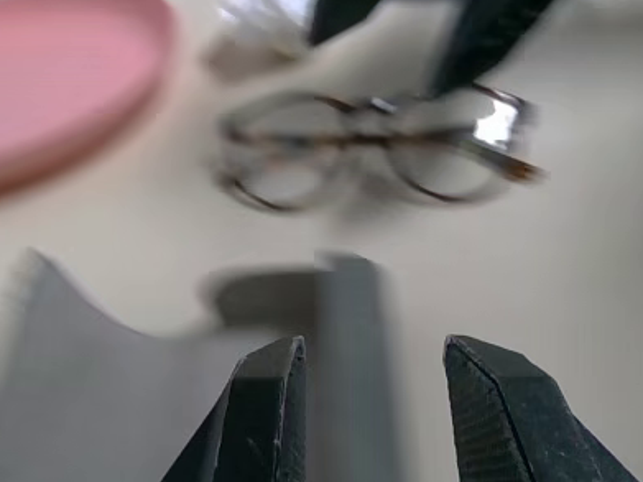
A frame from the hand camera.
the surface at (x=492, y=446) depth (from camera) (inches)	2.9
the surface at (x=150, y=334) depth (from camera) (inches)	8.4
the surface at (x=459, y=20) depth (from camera) (inches)	8.1
the surface at (x=492, y=349) depth (from camera) (inches)	3.4
the surface at (x=263, y=433) depth (from camera) (inches)	2.7
the surface at (x=319, y=214) depth (from camera) (inches)	9.8
distance the surface at (x=150, y=334) to the surface at (x=492, y=349) (inches)	5.9
